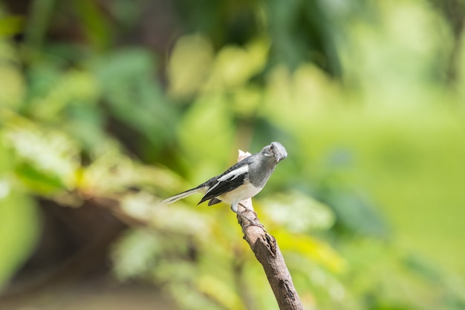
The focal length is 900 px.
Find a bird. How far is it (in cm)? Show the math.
Position in the image: (238, 179)
Edge pixels: (162, 202), (287, 155)
Size in the image = √((287 − 162)² + (202 − 155)²) = 134 px
Actual size ≈ 17.5 cm
Depth = focal length × actual size ÷ size in the image = 900 × 17.5 ÷ 134 = 117.5 cm
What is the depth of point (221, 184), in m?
1.19
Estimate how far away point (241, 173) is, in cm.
117.1
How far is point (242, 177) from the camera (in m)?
1.17
